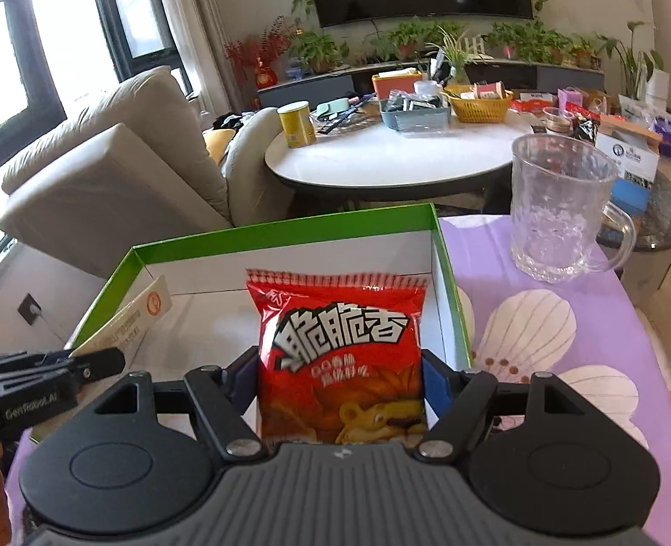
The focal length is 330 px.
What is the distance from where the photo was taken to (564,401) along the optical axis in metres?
0.066

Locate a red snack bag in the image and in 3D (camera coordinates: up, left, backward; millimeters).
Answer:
[341, 342], at (-25, -2, -116)

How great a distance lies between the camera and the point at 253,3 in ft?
5.646

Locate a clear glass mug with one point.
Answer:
(561, 211)

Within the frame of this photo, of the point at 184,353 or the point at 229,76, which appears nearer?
the point at 184,353

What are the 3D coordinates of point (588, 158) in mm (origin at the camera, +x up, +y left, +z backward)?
(88, -193, -183)

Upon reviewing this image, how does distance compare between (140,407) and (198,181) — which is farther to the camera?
(198,181)

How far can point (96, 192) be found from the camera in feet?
1.500

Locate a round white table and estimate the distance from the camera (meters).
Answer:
(380, 154), 0.699 meters

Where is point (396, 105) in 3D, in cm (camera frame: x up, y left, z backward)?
(44.3, -16.1, -77.8)

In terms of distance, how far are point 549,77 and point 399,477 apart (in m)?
2.671

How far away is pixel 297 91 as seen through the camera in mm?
2028

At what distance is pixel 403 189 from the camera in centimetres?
58.7

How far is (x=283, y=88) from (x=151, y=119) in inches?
73.03

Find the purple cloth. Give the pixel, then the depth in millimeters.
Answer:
(534, 334), 199 millimeters

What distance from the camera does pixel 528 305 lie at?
0.218 meters

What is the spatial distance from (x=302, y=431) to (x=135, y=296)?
246mm

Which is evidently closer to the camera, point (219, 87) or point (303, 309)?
point (303, 309)

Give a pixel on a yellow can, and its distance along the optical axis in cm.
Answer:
(297, 125), 81.9 cm

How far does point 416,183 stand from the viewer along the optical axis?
22.72 inches

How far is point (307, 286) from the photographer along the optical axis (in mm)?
133

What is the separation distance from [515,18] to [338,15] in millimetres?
1311
